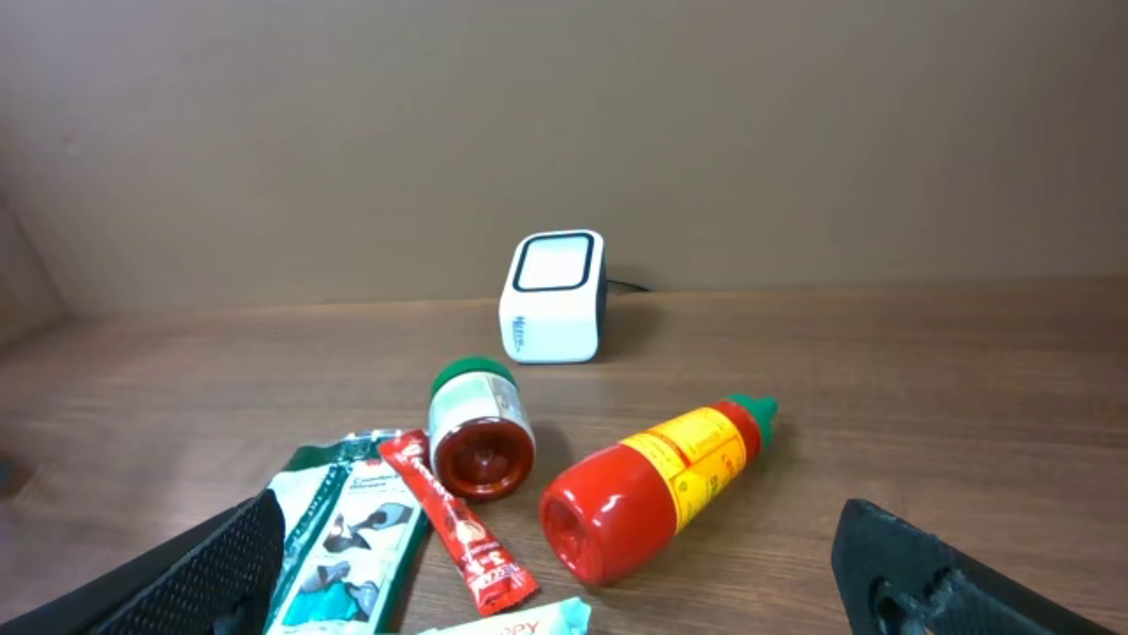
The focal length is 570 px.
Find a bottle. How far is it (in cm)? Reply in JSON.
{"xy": [624, 500], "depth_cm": 27.7}
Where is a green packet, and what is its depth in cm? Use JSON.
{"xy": [346, 501], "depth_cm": 36.7}
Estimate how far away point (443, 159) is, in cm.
62.4
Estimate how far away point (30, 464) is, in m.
0.505
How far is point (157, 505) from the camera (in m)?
0.422
